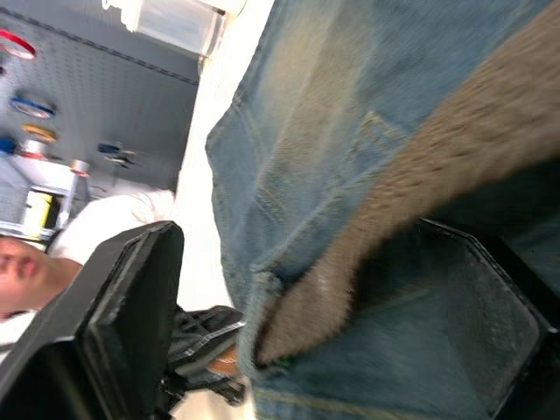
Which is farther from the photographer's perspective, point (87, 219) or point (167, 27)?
point (87, 219)

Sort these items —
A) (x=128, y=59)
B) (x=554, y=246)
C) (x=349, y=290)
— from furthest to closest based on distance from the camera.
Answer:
1. (x=128, y=59)
2. (x=349, y=290)
3. (x=554, y=246)

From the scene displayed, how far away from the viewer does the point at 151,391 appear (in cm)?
7.1

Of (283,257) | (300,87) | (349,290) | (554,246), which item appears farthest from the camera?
(300,87)

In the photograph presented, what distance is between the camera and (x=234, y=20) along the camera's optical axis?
1.575ft

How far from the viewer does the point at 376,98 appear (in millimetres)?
139

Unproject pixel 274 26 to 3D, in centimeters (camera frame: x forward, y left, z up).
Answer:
(29.9, 0.3, 15.9)

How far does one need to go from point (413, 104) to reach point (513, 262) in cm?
7.2

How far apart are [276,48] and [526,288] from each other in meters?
0.278

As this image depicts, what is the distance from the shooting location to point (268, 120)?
27.2cm

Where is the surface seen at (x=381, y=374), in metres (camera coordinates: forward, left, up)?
(0.103, -0.032, -0.050)

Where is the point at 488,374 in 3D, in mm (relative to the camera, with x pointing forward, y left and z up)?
(69, -43, -34)

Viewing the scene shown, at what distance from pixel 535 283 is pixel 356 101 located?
0.356ft

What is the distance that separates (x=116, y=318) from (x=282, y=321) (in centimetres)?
6.4

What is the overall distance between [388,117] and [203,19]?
49.1cm

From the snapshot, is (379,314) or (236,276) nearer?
(379,314)

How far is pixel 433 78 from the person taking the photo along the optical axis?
0.117 m

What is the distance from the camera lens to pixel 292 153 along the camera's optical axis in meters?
0.194

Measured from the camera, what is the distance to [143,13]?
498 millimetres

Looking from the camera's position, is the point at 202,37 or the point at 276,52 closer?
the point at 276,52

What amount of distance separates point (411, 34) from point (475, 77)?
7.2cm

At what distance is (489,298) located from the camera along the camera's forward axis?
69 mm

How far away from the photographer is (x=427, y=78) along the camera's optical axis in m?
0.120
